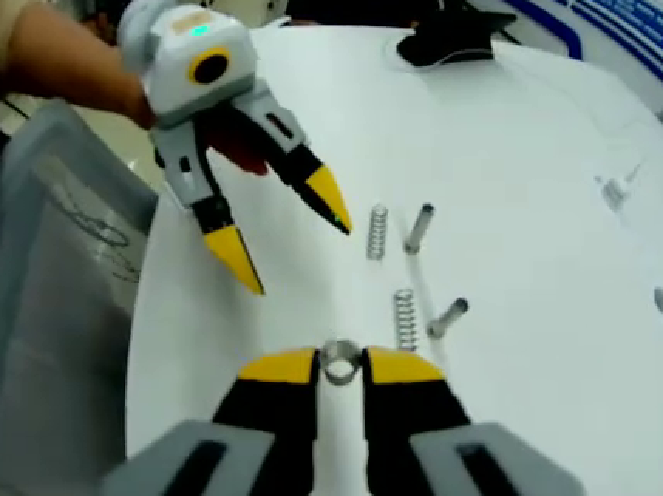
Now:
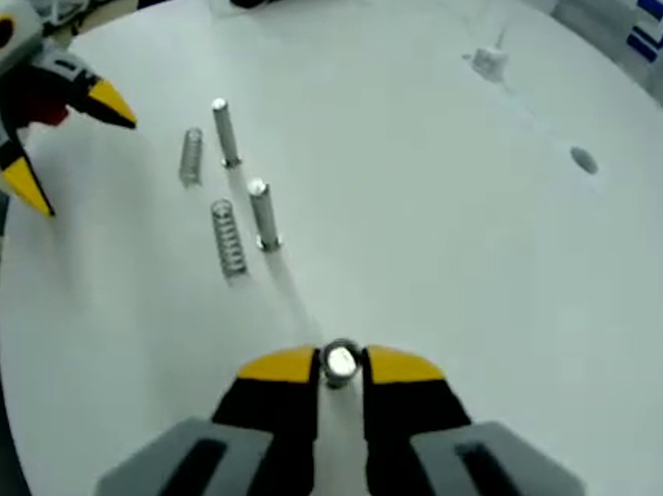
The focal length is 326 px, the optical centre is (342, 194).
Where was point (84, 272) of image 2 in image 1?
[258, 312]
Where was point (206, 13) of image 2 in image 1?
[377, 59]
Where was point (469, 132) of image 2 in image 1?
[589, 261]
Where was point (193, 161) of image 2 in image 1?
[378, 240]
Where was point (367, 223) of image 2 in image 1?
[506, 330]
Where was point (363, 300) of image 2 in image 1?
[491, 389]
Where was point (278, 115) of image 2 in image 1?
[451, 209]
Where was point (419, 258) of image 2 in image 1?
[533, 365]
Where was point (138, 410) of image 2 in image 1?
hidden
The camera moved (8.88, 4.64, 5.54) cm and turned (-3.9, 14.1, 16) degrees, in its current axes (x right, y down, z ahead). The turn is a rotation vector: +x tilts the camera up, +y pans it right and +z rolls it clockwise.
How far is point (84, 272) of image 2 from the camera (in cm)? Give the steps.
Match in image 1: (258, 312)
Lens distortion: too large to triangulate
Estimated depth ≈ 17.8 cm
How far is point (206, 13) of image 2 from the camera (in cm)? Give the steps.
Match in image 1: (377, 59)
Lens distortion: too large to triangulate
Estimated depth ≈ 47.0 cm
